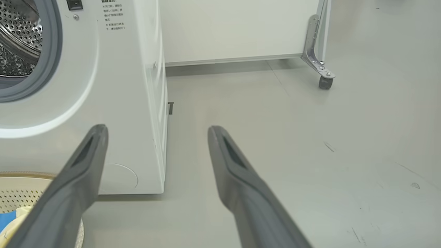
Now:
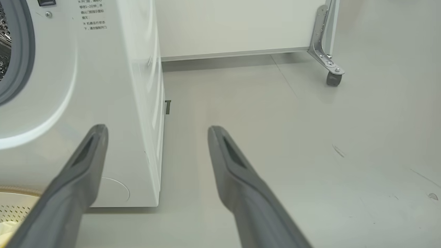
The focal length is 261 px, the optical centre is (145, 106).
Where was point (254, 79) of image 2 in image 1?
[251, 83]
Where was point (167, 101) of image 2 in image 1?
[170, 102]
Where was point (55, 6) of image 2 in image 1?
[82, 10]
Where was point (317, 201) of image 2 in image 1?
[309, 190]
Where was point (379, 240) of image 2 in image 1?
[364, 223]
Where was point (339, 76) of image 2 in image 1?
[330, 79]
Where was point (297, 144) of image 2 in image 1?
[290, 141]
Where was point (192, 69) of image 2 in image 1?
[193, 74]
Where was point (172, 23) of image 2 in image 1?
[175, 31]
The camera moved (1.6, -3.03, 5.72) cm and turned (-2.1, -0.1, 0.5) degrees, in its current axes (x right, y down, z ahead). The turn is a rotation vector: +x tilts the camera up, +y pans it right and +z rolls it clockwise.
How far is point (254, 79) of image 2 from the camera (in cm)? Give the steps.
Same point in image 1: (251, 83)
Lens distortion: small
Corrected for the turn = (251, 83) rotated by (2.1, 0.1, -0.5) degrees = (252, 72)
Disparity in y = 72 - 79 = -7 px, too small to triangulate
Depth ≈ 92.8 cm
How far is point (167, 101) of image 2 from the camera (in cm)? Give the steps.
Same point in image 1: (170, 102)
Lens distortion: small
Corrected for the turn = (170, 102) rotated by (2.1, 0.1, -0.5) degrees = (170, 92)
Disparity in y = 92 - 101 = -9 px, too small to triangulate
Depth ≈ 88.7 cm
